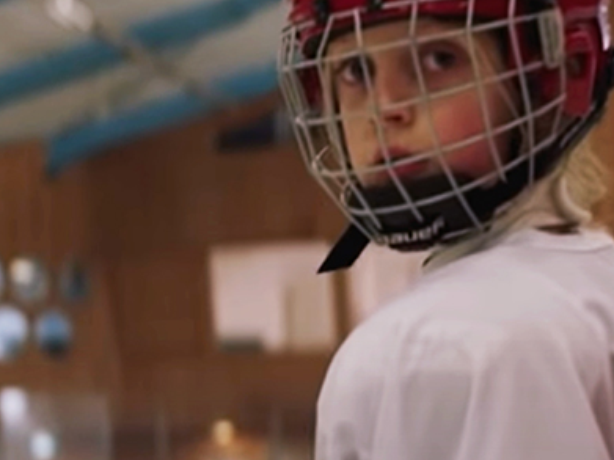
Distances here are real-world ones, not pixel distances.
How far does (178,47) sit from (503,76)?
52.5 ft

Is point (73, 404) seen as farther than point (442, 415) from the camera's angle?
Yes

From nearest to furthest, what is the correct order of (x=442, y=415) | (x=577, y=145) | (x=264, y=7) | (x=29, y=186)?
(x=442, y=415)
(x=577, y=145)
(x=264, y=7)
(x=29, y=186)

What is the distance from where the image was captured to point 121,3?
635 inches

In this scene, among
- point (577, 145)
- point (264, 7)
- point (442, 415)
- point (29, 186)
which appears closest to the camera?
point (442, 415)

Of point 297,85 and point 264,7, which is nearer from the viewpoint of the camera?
point 297,85

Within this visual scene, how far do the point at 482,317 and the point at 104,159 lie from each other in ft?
61.4

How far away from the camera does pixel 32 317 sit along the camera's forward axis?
18986mm

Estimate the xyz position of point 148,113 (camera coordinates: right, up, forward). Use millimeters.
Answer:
(-1714, 1259, 19840)

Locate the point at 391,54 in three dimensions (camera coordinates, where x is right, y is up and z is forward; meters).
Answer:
(0.07, 0.14, 1.49)

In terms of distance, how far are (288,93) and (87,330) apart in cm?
1775

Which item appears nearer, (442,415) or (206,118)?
(442,415)

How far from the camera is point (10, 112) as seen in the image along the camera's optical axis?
1818 centimetres

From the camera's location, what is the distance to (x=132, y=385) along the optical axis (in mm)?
18846

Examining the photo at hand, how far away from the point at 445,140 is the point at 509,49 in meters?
0.09

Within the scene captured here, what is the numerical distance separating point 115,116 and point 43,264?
71.4 inches

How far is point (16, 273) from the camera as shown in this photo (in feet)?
62.3

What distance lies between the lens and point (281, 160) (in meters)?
19.5

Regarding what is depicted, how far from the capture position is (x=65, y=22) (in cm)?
1604

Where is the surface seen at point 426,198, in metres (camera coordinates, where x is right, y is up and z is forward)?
(0.10, 0.03, 1.48)

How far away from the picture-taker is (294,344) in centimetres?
1886

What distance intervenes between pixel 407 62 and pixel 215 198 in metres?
18.1

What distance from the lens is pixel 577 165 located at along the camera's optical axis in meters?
1.60
